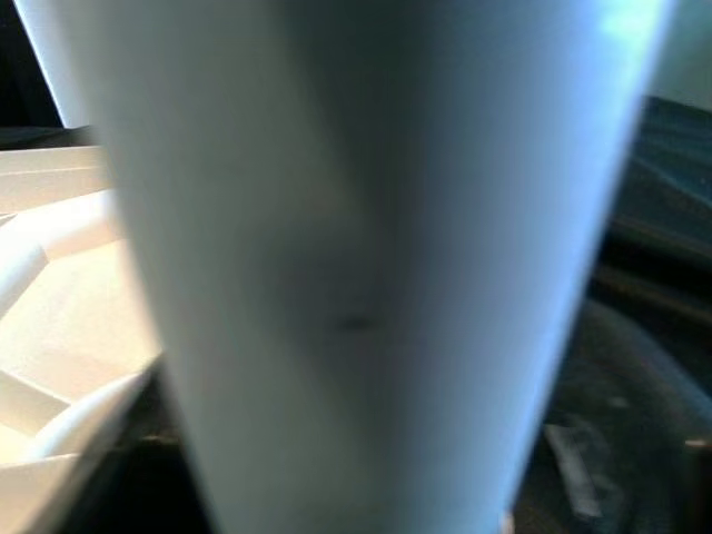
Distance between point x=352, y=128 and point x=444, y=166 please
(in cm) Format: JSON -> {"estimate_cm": 3.0}
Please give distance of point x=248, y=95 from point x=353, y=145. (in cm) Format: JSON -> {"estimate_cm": 2.3}
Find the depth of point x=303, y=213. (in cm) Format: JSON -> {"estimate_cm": 8.0}
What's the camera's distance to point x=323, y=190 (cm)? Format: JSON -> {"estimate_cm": 7.9}
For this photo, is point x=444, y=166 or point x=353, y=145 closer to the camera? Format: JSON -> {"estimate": "point x=353, y=145"}
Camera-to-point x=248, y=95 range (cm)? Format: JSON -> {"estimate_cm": 8.5}
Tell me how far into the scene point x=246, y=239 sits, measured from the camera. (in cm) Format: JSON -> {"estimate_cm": 8.5}
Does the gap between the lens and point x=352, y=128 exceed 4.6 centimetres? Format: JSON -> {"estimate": true}
